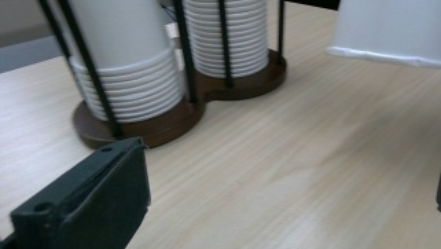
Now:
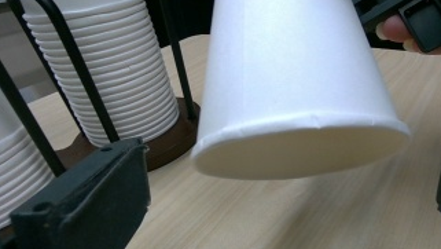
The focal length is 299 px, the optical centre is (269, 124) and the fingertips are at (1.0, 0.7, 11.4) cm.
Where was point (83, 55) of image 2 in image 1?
out of view
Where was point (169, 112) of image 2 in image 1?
[263, 56]
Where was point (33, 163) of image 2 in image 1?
[174, 75]
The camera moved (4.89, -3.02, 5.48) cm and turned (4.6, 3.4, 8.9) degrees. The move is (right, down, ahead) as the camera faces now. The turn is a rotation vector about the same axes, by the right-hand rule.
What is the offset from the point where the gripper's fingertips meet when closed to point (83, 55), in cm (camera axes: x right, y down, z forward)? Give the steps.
Same point in image 1: out of view, so can't triangulate
Depth by eye: about 18.5 cm
Right of the camera = (x - centre x) * depth / focal length = (83 - 269) * 18.5 / 299 = -11.5 cm
Down from the camera = (y - centre y) * depth / focal length = (55 - 124) * 18.5 / 299 = -4.3 cm
Offset = (right, down, depth) - fingertips = (-11.5, -4.3, 18.5) - (1.0, 0.7, 11.4) = (-12.5, -5.0, 7.1) cm
Is that point where the fingertips would close? no
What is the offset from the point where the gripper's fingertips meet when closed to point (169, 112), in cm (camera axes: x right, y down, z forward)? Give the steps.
Same point in image 1: (263, 56)
Lens distortion: small
With the camera's turn undone = (263, 56) rotated by (-4.6, -3.4, -8.9) degrees = (237, 84)
Parallax in x = 237 - 169 = 68 px
Pixels from centre = 237 - 269 = -32 px
Depth = (focal length * move right - pixels from centre * move ahead) / parallax = (299 * 4.89 - (-32) * 5.48) / 68 = (1462.11 - (-175.36)) / 68 = 1637.47 / 68 = 24.1 cm
Right of the camera = (x - centre x) * depth / focal length = (169 - 269) * 24.1 / 299 = -8.1 cm
Down from the camera = (y - centre y) * depth / focal length = (112 - 124) * 24.1 / 299 = -1.0 cm
Offset = (right, down, depth) - fingertips = (-8.1, -1.0, 24.1) - (1.0, 0.7, 11.4) = (-9.1, -1.7, 12.7) cm
Is that point where the fingertips would close? no
